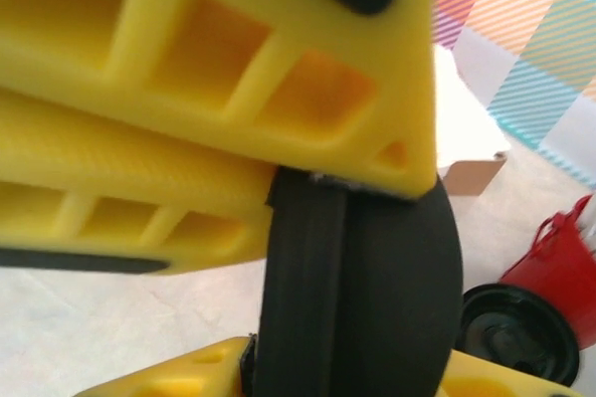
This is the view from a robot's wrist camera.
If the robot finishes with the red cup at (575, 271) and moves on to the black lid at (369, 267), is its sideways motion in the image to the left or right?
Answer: left
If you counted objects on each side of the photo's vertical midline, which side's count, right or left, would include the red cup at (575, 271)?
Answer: right
